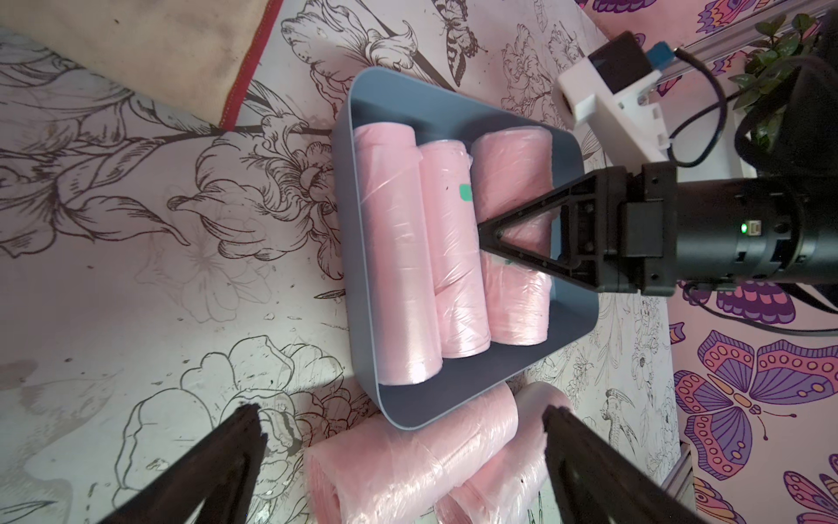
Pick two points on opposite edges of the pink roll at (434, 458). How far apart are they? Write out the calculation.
Actual size: about 12.7 cm
Endpoints: (309, 490), (510, 439)
Size in pixels = sqrt((510 - 309)^2 + (490 - 439)^2) = 207 px
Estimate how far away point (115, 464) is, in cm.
11.9
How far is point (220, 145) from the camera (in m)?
0.149
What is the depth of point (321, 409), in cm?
16.9
